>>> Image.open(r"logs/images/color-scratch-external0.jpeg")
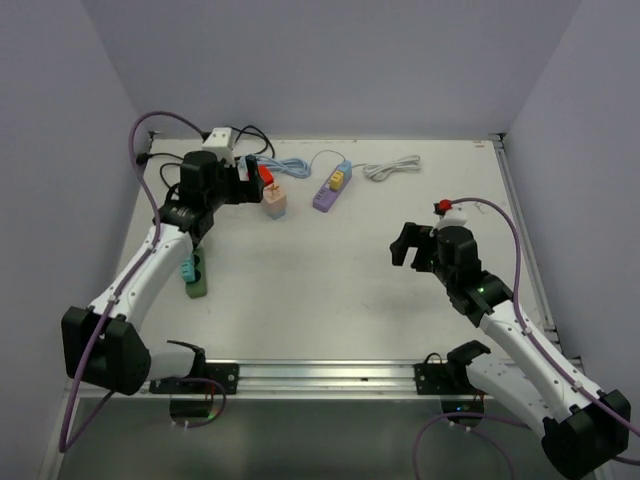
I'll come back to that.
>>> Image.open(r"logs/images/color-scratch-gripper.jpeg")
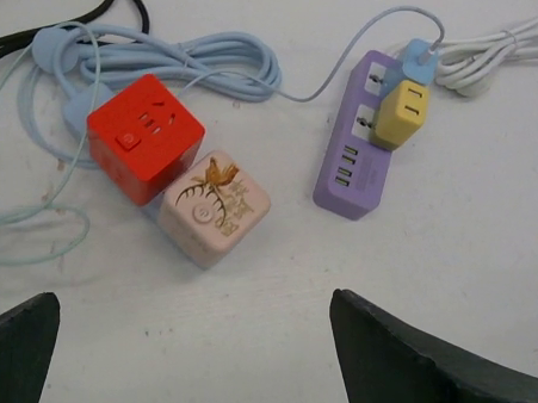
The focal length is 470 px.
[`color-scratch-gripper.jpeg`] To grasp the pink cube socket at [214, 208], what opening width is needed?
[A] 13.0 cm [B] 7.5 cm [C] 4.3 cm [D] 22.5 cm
B

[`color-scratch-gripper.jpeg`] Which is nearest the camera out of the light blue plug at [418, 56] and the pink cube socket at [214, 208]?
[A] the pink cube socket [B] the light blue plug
A

